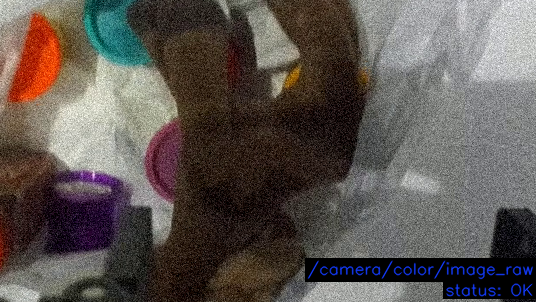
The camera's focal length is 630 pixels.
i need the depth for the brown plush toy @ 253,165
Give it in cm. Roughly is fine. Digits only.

27

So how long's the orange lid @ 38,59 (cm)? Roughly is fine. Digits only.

4

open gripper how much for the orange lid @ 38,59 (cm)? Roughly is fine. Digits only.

2

